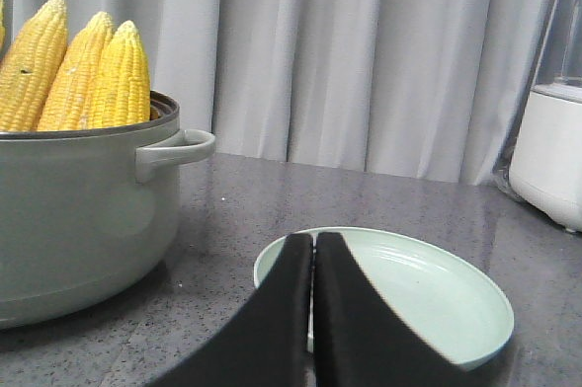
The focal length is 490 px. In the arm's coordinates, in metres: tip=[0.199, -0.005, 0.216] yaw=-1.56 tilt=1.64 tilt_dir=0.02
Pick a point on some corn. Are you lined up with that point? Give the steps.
Corn: pixel (64, 113)
Where the gripper would land, going straight down: (316, 270)
Gap right in the picture ≈ -0.197 m
Gap up in the picture ≈ 0.291 m
Picture right, in the arm's axes = (cos(yaw), sin(yaw)) = (cos(-1.56), sin(-1.56)) = (0.011, -1.000)
Picture up, in the arm's axes = (-sin(yaw), cos(yaw)) = (1.000, 0.011)
Move = gap right · picture right + gap up · picture up = -0.197 · (0.011, -1.000) + 0.291 · (1.000, 0.011) = (0.289, 0.200) m
New position = tip + move = (0.199, -0.005) + (0.289, 0.200) = (0.488, 0.195) m
Length of the move = √(0.289² + 0.200²) = 0.351 m
Lined up (within 0.02 m)? 0.351 ≥ 0.02, so no
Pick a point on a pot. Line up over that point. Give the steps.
Pot: pixel (91, 200)
Where the gripper would land, going straight down: (316, 270)
Gap right in the picture ≈ -0.129 m
Gap up in the picture ≈ 0.175 m
Picture right, in the arm's axes = (cos(yaw), sin(yaw)) = (cos(-1.56), sin(-1.56)) = (0.011, -1.000)
Picture up, in the arm's axes = (-sin(yaw), cos(yaw)) = (1.000, 0.011)
Move = gap right · picture right + gap up · picture up = -0.129 · (0.011, -1.000) + 0.175 · (1.000, 0.011) = (0.174, 0.131) m
New position = tip + move = (0.199, -0.005) + (0.174, 0.131) = (0.373, 0.126) m
Length of the move = √(0.174² + 0.131²) = 0.218 m
Already lined up (within 0.02 m)? 0.218 ≥ 0.02, so no
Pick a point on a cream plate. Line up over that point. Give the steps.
Cream plate: pixel (449, 302)
Where the gripper would land, going straight down: (316, 270)
Gap right in the picture ≈ 0.133 m
Gap up in the picture ≈ 0.253 m (measured in the arm's xy plane; from this camera angle, the point appears below the landing spot)
Picture right, in the arm's axes = (cos(yaw), sin(yaw)) = (cos(-1.56), sin(-1.56)) = (0.011, -1.000)
Picture up, in the arm's axes = (-sin(yaw), cos(yaw)) = (1.000, 0.011)
Move = gap right · picture right + gap up · picture up = 0.133 · (0.011, -1.000) + 0.253 · (1.000, 0.011) = (0.254, -0.130) m
New position = tip + move = (0.199, -0.005) + (0.254, -0.130) = (0.453, -0.135) m
Length of the move = √(0.254² + (-0.130)²) = 0.285 m
Already lined up (within 0.02 m)? 0.285 ≥ 0.02, so no
